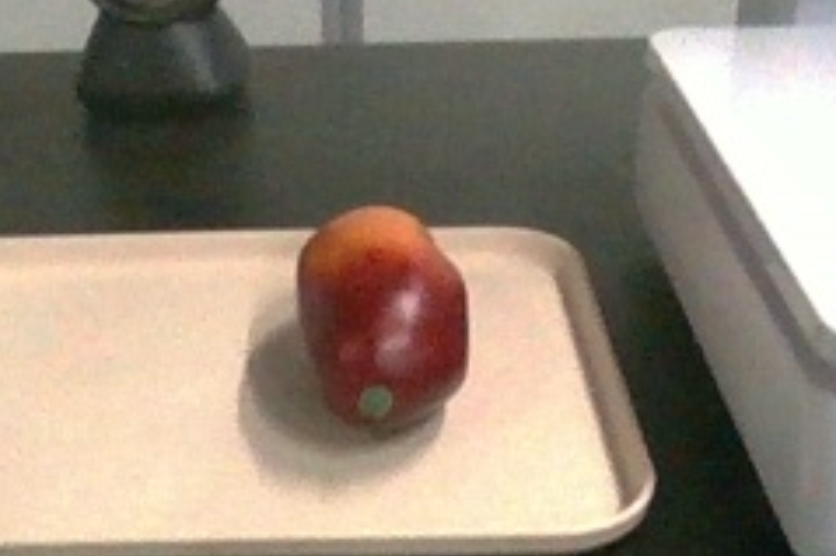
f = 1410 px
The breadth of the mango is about 5.9 cm.
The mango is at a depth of 46.1 cm.
